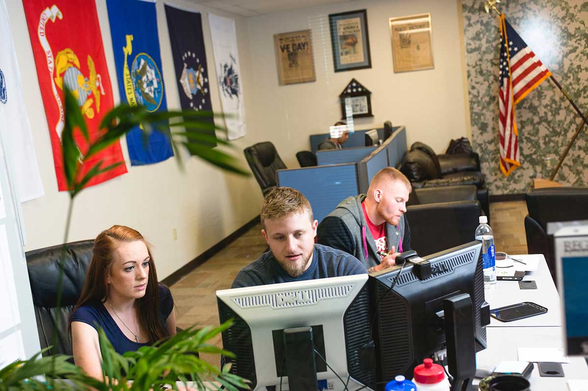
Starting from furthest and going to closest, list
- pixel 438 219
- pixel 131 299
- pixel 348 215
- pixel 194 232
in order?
1. pixel 194 232
2. pixel 438 219
3. pixel 348 215
4. pixel 131 299

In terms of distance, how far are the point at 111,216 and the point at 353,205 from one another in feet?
7.20

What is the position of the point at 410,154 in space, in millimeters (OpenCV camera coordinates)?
(1161, -409, 5723)

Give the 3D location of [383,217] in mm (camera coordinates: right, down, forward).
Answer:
(425, 102, 2721)

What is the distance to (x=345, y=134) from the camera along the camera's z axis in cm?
675

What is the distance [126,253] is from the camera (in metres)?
2.01

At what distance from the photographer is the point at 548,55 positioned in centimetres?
607

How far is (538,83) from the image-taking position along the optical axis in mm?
6098

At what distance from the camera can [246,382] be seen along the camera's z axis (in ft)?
4.61

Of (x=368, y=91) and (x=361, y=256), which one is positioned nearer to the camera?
(x=361, y=256)

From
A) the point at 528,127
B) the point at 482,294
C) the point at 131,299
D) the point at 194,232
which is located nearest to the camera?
the point at 482,294

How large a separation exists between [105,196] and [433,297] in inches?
124

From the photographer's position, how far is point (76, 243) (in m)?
2.30

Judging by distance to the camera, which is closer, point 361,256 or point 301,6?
point 361,256

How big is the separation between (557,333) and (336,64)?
5.04m

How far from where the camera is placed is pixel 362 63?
661 centimetres

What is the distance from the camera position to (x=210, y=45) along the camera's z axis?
6.23 meters

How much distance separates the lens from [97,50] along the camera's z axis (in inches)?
161

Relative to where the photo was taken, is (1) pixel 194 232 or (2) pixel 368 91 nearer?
(1) pixel 194 232

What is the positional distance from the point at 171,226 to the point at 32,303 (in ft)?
9.45

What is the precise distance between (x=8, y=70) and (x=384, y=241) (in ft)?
7.36

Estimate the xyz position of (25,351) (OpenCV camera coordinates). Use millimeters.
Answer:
(-1058, 615, 2268)

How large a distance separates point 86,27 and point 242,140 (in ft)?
9.57
